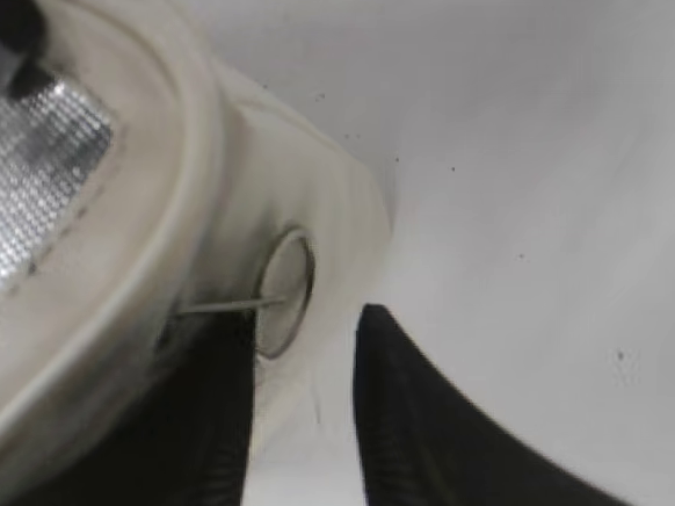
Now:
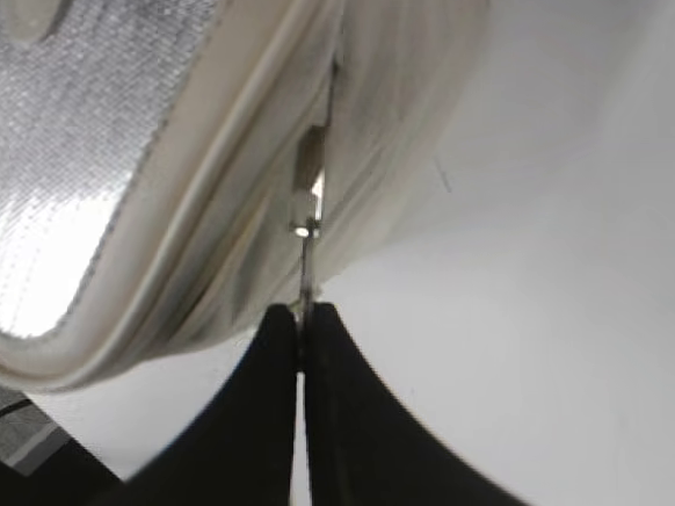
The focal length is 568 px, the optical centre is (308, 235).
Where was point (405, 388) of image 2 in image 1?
out of view
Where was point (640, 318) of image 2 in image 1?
out of view
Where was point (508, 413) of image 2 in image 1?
out of view
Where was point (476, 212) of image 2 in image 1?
[346, 460]
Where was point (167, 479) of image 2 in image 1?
on the gripper
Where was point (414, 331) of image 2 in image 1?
out of view
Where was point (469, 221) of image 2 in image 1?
[338, 468]
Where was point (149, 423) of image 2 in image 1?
out of view
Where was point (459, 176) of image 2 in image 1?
[335, 414]
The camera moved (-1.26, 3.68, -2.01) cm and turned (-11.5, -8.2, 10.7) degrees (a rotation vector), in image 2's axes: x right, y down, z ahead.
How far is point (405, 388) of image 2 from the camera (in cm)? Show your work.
Match in image 1: out of view, so can't triangulate
Depth by eye: about 23.0 cm
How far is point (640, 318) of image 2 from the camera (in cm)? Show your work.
Match in image 1: out of view, so can't triangulate
Depth by eye: about 19.1 cm
